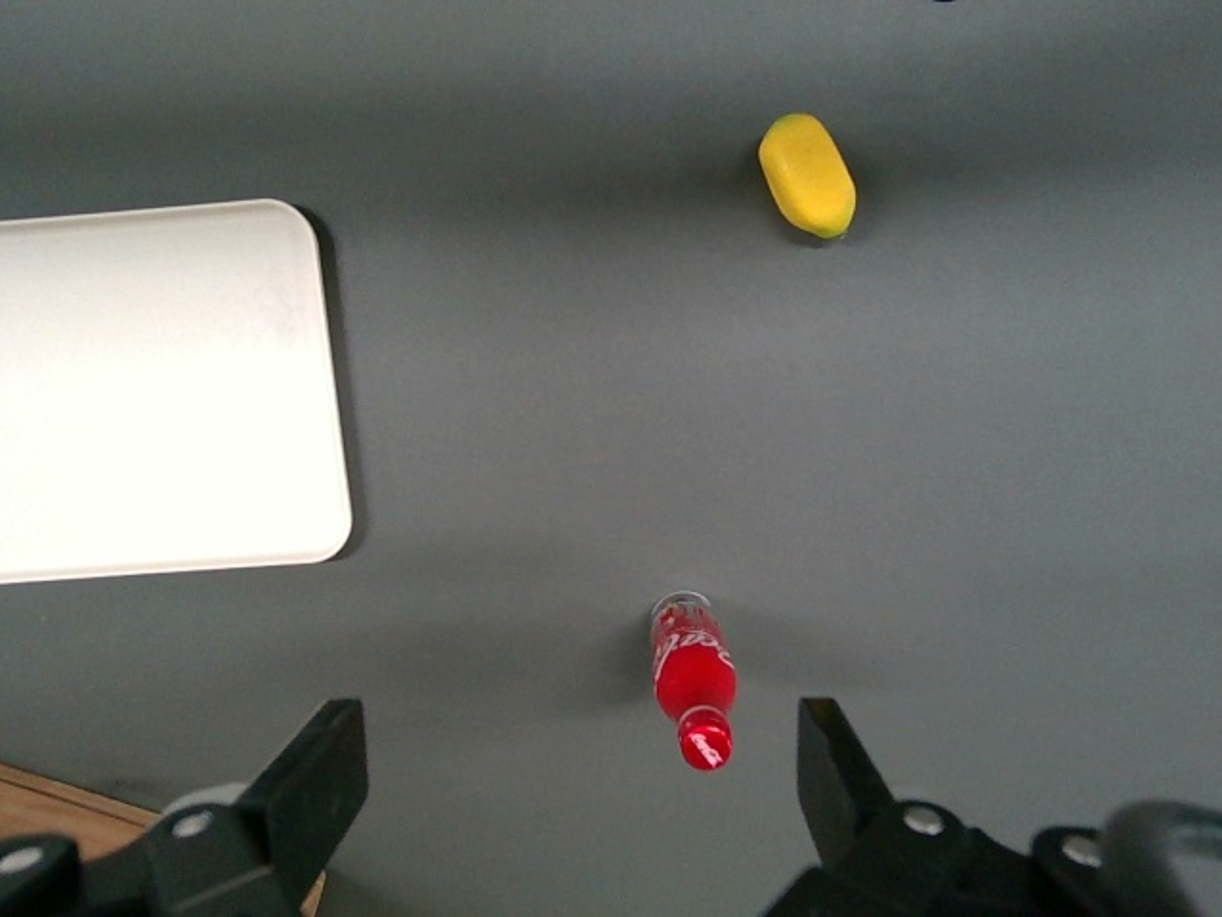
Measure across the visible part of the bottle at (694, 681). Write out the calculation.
Real size ≈ 5.0 cm
Opposite edges: (653, 683), (737, 680)
Apparent size = √((737 - 653)² + (683 - 680)²) = 84 px
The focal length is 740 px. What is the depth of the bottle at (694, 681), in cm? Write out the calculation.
Depth = focal length · real size / apparent size = 740 · 5.0 / 84 = 44.0 cm
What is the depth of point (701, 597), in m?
0.563
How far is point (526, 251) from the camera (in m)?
0.531
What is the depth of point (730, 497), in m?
0.552
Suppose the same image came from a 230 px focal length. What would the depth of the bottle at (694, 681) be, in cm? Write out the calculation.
Depth = focal length · real size / apparent size = 230 · 5.0 / 84 = 13.7 cm
